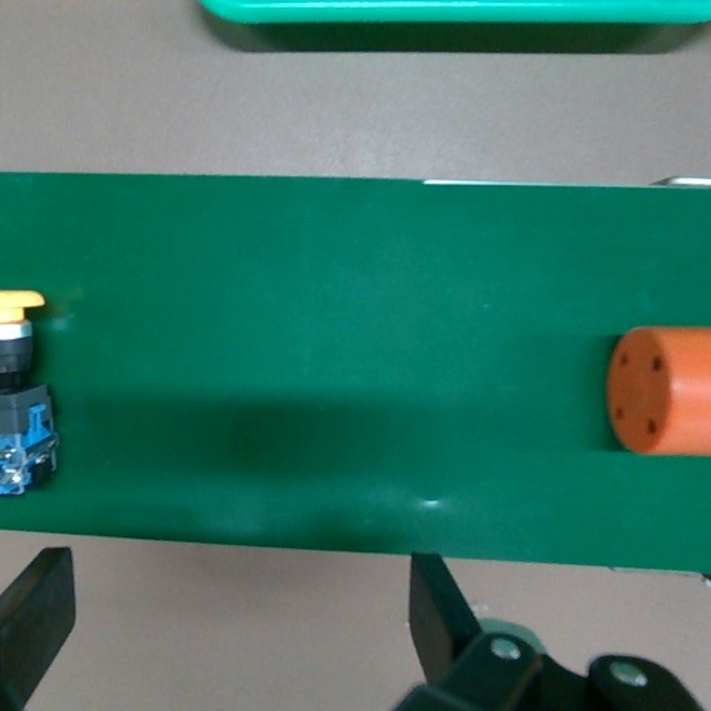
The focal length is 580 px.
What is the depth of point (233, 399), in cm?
23.0
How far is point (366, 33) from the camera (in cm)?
27.7
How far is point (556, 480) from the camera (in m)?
0.224
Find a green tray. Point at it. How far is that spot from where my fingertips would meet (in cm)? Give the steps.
Where the fingertips would meet: pixel (247, 566), depth ≈ 16.4 cm
Green tray: pixel (313, 362), depth ≈ 22.7 cm
Forward = object depth - fingertip depth = 22.7 - 16.4 = 6.3 cm
Right of the fingertips ≈ 2.2 cm
Down from the fingertips ≈ -5.8 cm
Total distance = sqrt(forward^2 + right^2 + down^2) = sqrt(6.3^2 + 2.2^2 + (-5.8)^2) = 8.8 cm
